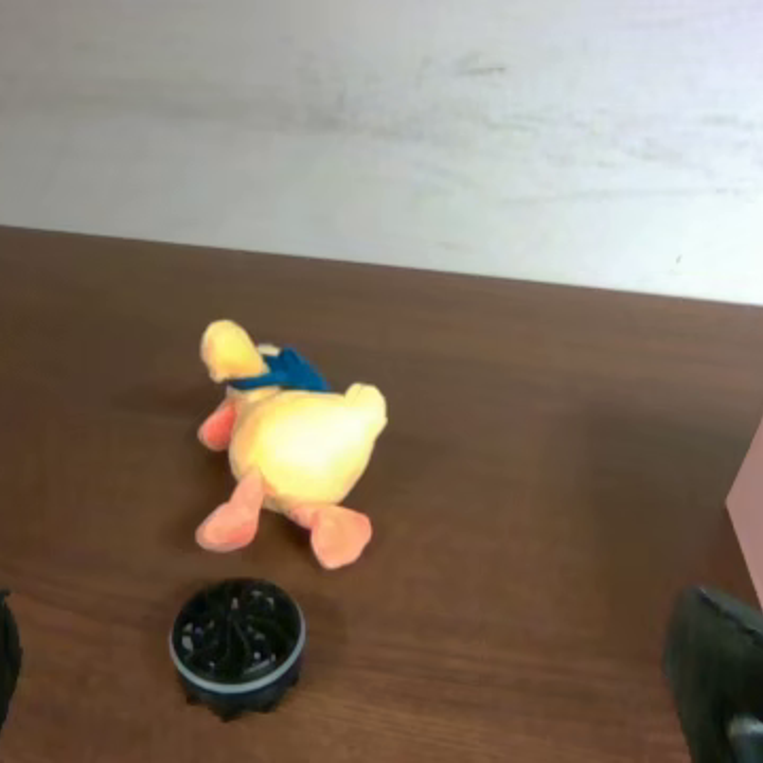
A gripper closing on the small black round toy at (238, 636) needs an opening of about 4.9 centimeters.
